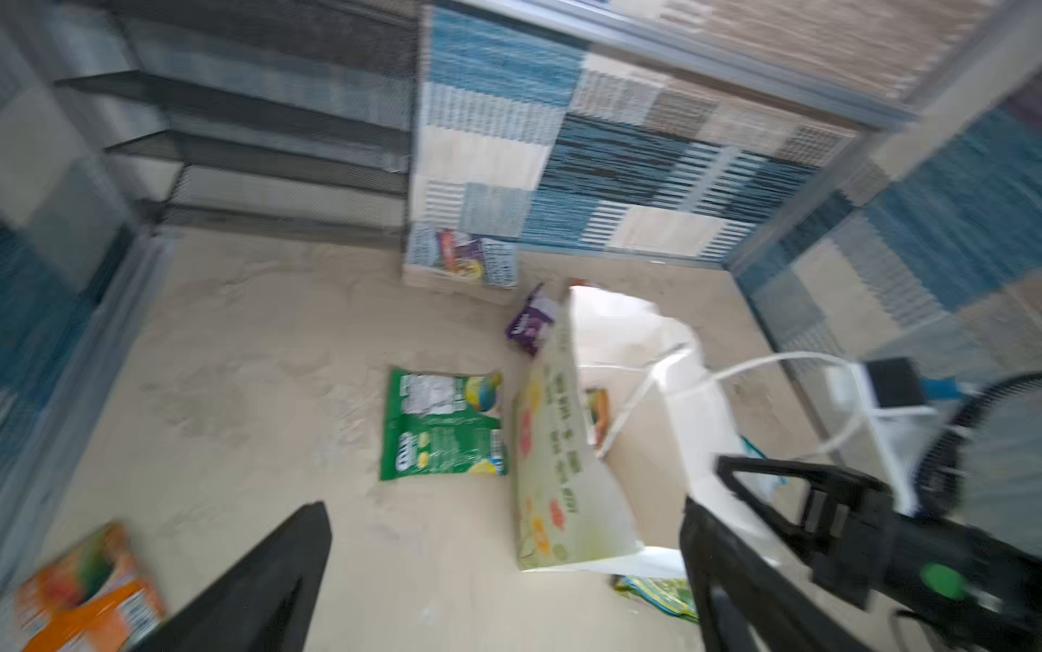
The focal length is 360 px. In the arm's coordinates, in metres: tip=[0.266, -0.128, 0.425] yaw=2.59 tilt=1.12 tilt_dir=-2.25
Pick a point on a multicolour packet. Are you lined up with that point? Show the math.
Multicolour packet: at (443, 426)
Going straight down, the gripper lands at: (401, 589)
Gap right in the image ≈ 0.028 m
Gap up in the image ≈ 0.169 m
Image right, in the arm's axes = (cos(yaw), sin(yaw)) = (cos(2.59), sin(2.59)) = (-0.852, 0.524)
Image up, in the arm's axes = (-sin(yaw), cos(yaw)) = (-0.524, -0.852)
Move = gap right × image right + gap up × image up = 0.028 × (-0.852, 0.524) + 0.169 × (-0.524, -0.852) = (-0.112, -0.129) m
New position = tip + move = (0.266, -0.128) + (-0.112, -0.129) = (0.154, -0.257) m
Length of the move = √((-0.112)² + (-0.129)²) = 0.171 m
Lined up (within 0.02 m)? 0.171 ≥ 0.02, so no
